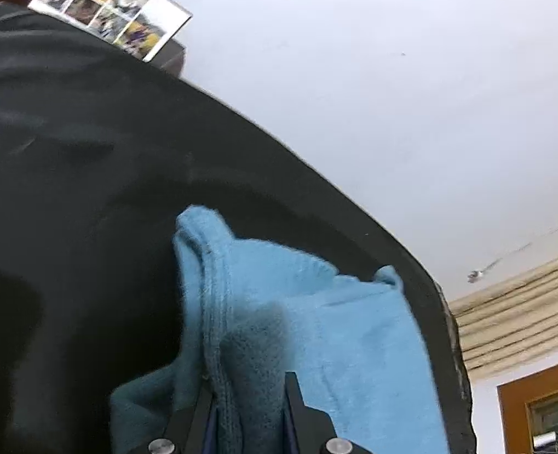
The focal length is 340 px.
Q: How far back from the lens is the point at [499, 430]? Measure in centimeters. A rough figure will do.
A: 98 centimeters
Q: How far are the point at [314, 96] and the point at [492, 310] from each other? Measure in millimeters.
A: 1096 millimeters
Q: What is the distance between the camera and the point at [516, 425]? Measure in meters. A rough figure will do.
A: 0.94 meters
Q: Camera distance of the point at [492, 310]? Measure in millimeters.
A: 1205 millimeters
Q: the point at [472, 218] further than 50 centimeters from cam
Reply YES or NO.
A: YES
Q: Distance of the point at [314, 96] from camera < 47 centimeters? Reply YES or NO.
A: NO
